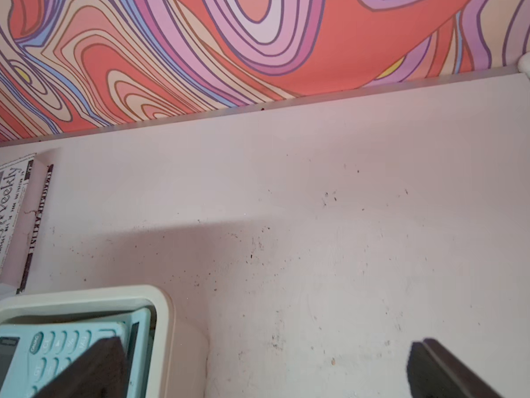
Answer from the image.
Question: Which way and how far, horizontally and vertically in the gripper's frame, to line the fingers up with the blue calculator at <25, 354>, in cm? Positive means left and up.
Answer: 24.4, -18.0

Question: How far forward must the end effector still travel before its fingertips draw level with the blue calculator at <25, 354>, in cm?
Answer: 12.8

